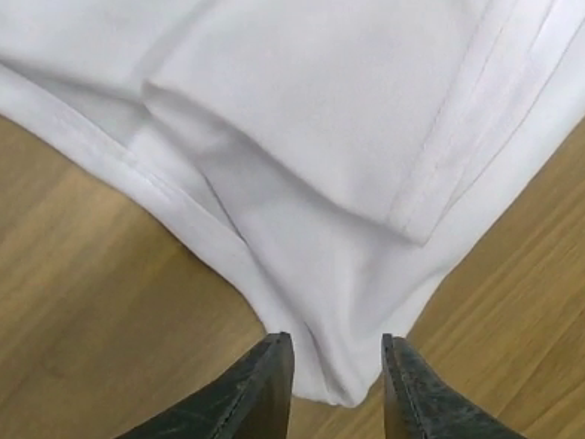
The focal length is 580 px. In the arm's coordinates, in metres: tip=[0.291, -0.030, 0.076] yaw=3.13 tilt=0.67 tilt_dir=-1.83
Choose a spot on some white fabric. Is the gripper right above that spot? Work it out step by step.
White fabric: at (326, 95)
Spot straight below the gripper: (307, 282)
Offset right in the image ≈ 0.008 m
Offset up in the image ≈ 0.065 m
Image right, in the arm's axes = (cos(yaw), sin(yaw)) = (cos(3.13), sin(3.13)) = (-1.000, 0.012)
Image up, in the arm's axes = (-sin(yaw), cos(yaw)) = (-0.012, -1.000)
Move = offset right · image right + offset up · image up = 0.008 · (-1.000, 0.012) + 0.065 · (-0.012, -1.000) = (-0.009, -0.065) m
Target = tip + move = (0.291, -0.030) + (-0.009, -0.065) = (0.282, -0.095) m
Distance to move = √((-0.009)² + (-0.065)²) = 0.066 m
Lined up (within 0.02 m)? 0.066 ≥ 0.02, so no
